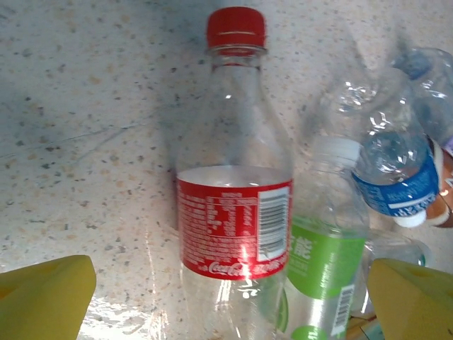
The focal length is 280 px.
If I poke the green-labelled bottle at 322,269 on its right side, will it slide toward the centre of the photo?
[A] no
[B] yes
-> B
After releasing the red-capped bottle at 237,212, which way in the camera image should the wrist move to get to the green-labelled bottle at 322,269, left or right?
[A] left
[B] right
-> B
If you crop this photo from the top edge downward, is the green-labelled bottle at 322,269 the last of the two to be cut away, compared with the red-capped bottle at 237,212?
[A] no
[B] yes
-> B
